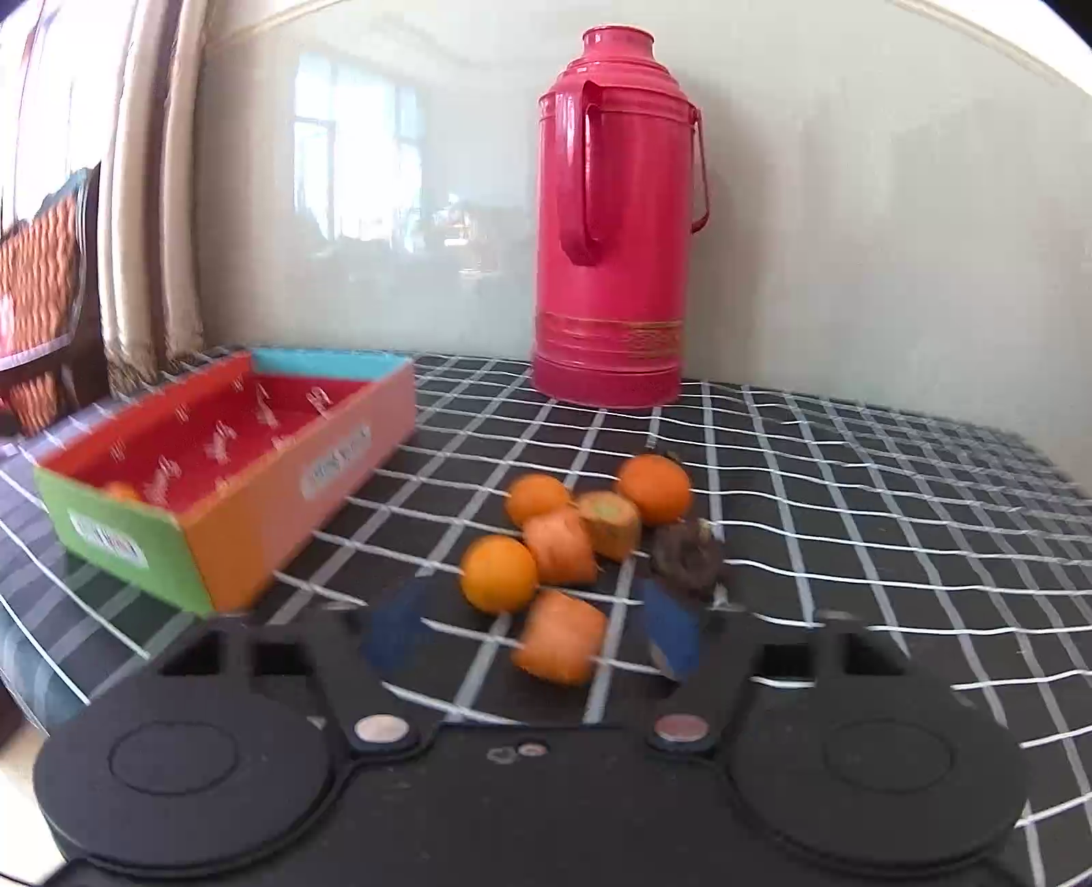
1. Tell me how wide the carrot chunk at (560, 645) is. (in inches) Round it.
That'd be about 1 inch.
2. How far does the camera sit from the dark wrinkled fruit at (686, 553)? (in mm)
Estimated at 210 millimeters.
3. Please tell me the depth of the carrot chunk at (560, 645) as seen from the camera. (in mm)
Estimated at 165 millimeters.
